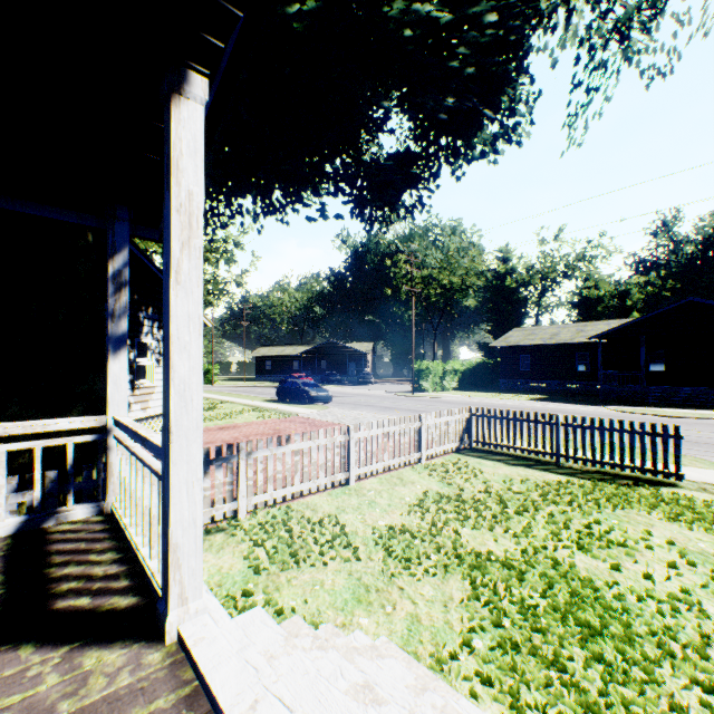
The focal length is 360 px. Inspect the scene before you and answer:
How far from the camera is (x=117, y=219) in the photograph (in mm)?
4105

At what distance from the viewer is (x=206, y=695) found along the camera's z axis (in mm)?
1767

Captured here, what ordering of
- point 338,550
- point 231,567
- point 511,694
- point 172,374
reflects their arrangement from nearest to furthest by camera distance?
point 172,374, point 511,694, point 231,567, point 338,550

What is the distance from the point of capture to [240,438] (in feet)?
42.1

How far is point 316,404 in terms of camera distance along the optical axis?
23.1 meters

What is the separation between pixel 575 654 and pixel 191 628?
3.33 metres

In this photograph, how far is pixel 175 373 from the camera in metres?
2.18

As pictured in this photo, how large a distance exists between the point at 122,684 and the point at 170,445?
1.19 meters

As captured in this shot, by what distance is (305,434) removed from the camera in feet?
23.4

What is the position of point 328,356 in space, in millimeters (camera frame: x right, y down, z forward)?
(-4951, -97, 62125)

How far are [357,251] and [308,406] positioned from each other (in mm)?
54316

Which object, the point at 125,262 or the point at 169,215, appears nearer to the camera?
the point at 169,215

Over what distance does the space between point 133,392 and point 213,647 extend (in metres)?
11.4

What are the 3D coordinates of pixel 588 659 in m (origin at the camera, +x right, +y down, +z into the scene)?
(1.99, 2.60, 3.06)

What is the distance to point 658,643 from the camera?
3279 mm

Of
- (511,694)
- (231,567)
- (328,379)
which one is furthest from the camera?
(328,379)

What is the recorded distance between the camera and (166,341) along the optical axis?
88.0 inches

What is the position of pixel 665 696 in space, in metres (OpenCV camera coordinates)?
(2.41, 2.65, 2.79)

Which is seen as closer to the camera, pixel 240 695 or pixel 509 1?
pixel 240 695

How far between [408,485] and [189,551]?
614 cm

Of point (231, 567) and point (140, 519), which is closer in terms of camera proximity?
point (140, 519)

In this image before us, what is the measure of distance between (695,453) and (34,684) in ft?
46.4

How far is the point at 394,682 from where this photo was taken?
7.55 feet
